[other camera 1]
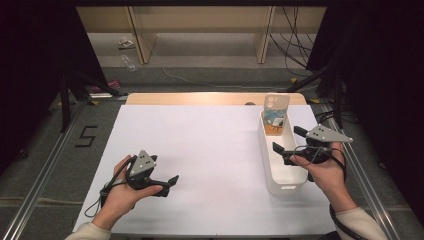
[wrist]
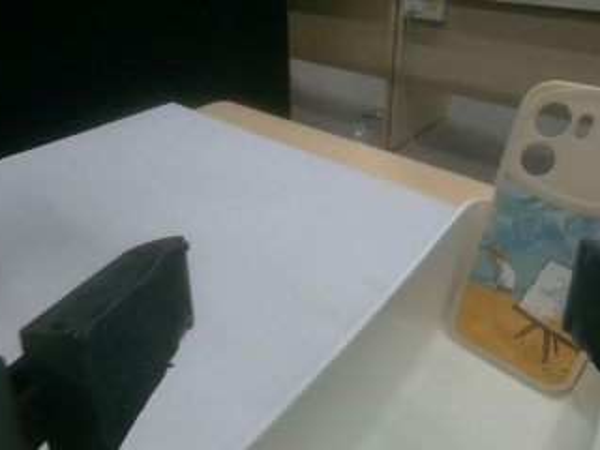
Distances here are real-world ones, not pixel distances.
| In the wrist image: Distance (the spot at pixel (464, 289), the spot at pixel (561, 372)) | 0.071 m |
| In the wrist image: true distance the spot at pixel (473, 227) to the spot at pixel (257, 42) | 1.412 m |
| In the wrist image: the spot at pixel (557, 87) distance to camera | 0.197 m |
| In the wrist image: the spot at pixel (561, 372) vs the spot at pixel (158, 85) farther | The spot at pixel (158, 85) |
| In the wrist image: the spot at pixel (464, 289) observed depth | 0.255 m |
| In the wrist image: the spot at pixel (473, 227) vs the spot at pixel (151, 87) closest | The spot at pixel (473, 227) |
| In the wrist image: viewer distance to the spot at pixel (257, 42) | 1.470 m |
